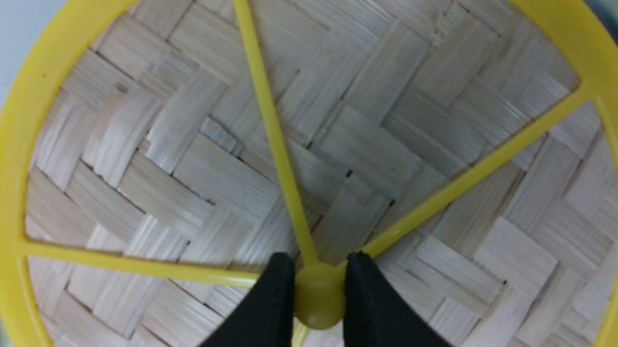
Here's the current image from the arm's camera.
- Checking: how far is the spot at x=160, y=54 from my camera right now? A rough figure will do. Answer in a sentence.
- The distance from the camera to the spot at x=160, y=54 comes out to 15 cm.
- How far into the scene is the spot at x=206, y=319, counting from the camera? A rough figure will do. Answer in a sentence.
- From where the picture was taken, the spot at x=206, y=319 is about 15 cm away.
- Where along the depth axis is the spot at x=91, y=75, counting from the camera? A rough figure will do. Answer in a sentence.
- The spot at x=91, y=75 has a depth from the camera of 15 cm.
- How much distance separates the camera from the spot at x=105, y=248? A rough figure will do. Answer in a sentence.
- The depth of the spot at x=105, y=248 is 15 cm.
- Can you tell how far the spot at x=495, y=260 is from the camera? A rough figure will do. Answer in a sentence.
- The distance from the camera to the spot at x=495, y=260 is 15 cm.
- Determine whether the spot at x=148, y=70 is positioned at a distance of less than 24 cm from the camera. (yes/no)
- Yes.
